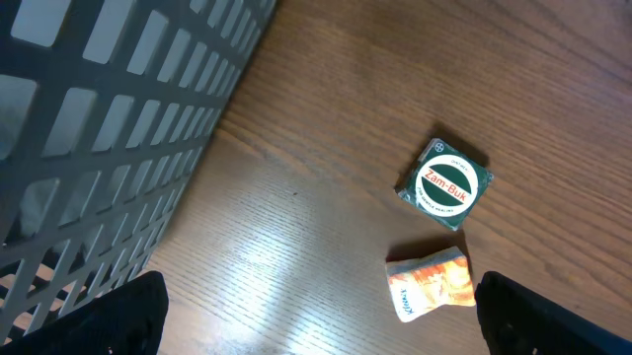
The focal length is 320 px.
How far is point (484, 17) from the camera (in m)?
0.293
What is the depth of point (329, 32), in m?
0.304
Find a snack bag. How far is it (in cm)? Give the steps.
Location: (429, 280)
Endpoints: (391, 294), (469, 274)
Span in the image = sqrt((469 - 391)**2 + (294 - 274)**2) = 81 px
Actual span ~ 7.3 cm
Depth = focal length * actual span / span in the image = 320 * 7.3 / 81 = 28.8 cm
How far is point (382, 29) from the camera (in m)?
0.301
